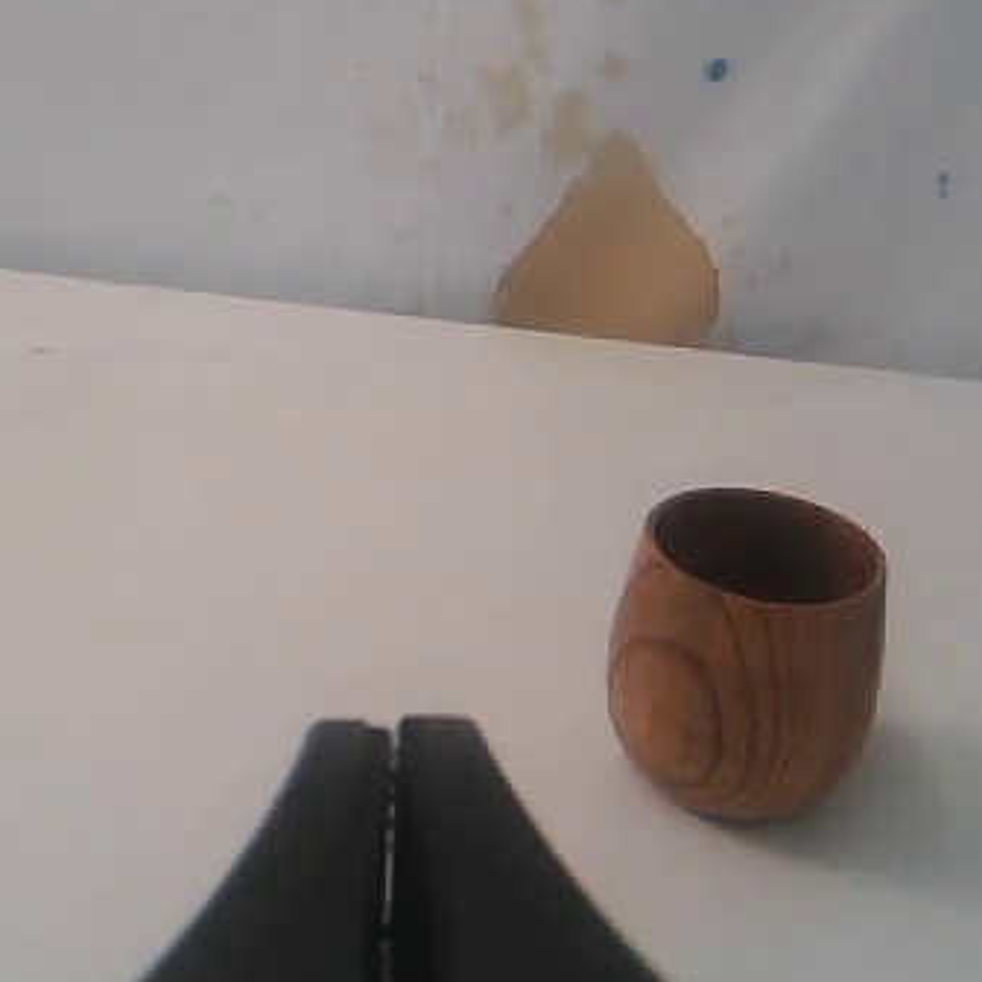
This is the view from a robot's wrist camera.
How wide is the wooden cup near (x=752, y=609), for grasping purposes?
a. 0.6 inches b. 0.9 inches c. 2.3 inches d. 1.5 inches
c
